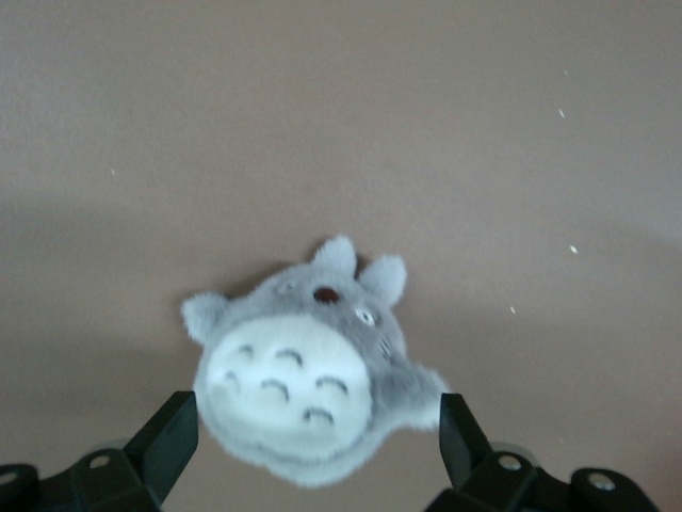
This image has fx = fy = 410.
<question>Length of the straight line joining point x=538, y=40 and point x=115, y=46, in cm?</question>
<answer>22.6 cm</answer>
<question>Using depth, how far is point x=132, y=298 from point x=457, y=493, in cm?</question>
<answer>16.6 cm</answer>
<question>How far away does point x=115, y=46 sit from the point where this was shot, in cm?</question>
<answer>18.1 cm</answer>
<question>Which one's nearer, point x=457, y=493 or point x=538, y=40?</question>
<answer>point x=457, y=493</answer>
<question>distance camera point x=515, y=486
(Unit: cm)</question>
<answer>9.6 cm</answer>
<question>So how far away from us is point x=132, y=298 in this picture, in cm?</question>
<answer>19.3 cm</answer>
